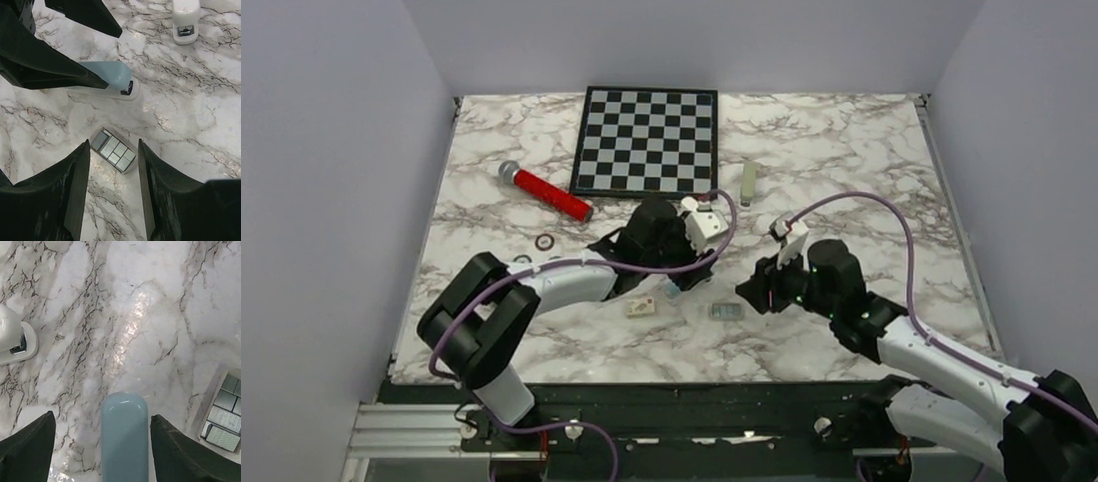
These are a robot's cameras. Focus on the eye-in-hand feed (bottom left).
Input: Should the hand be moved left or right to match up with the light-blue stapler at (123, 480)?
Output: Right.
